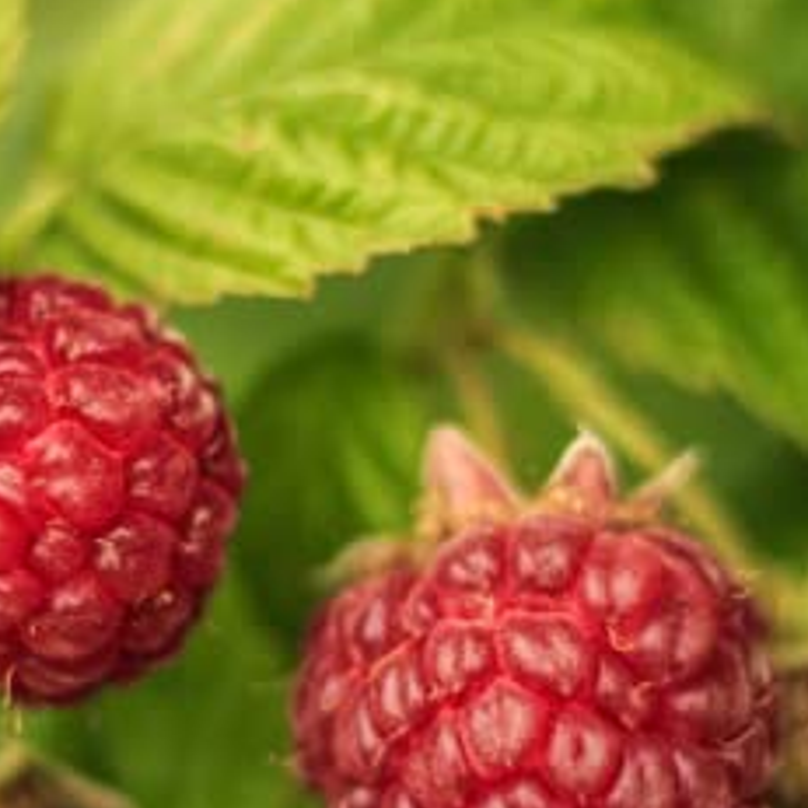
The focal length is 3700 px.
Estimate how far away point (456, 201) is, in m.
0.16
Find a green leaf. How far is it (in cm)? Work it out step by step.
Pixel: (358, 99)
Edges: (15, 218), (659, 29)
Size in pixels = √((659 − 15)² + (218 − 29)²) = 671 px
Actual size ≈ 3.0 cm
Distance = focal length × actual size ÷ size in pixels = 3700 × 3.0 ÷ 671 = 16.5 cm
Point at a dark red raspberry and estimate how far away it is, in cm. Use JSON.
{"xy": [547, 739], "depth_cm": 14.3}
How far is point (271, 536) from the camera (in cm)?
16.6
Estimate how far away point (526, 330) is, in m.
0.18
